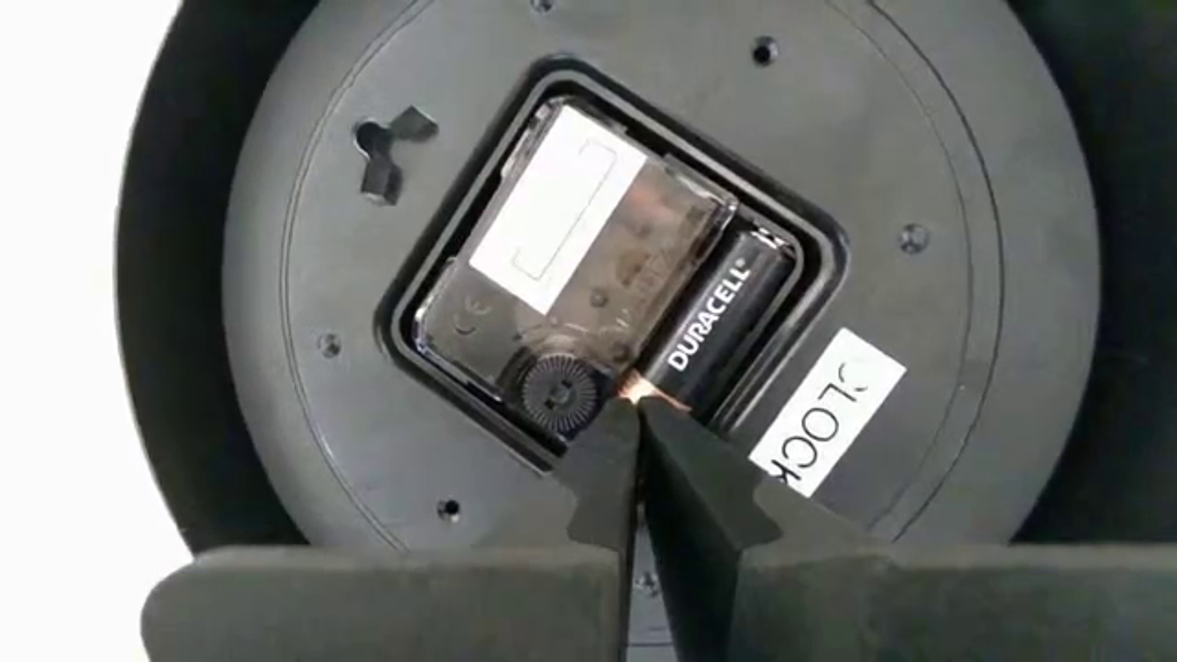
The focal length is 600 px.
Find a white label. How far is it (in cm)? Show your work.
Location: (848, 385)
Edges: (797, 391), (856, 434)
Size in the image = sqrt((856 - 797)^2 + (434 - 391)^2) = 73 px
Physical size ≈ 1.4 cm
Distance = focal length * physical size / size in the image = 600 * 1.4 / 73 = 11.5 cm
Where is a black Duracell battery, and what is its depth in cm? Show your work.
Location: (688, 355)
Edges: (681, 304), (740, 345)
Size in the image = sqrt((740 - 681)^2 + (345 - 304)^2) = 72 px
Physical size ≈ 1.3 cm
Distance = focal length * physical size / size in the image = 600 * 1.3 / 72 = 10.8 cm
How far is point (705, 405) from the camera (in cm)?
11.3
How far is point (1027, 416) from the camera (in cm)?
11.0
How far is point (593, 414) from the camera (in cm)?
11.2
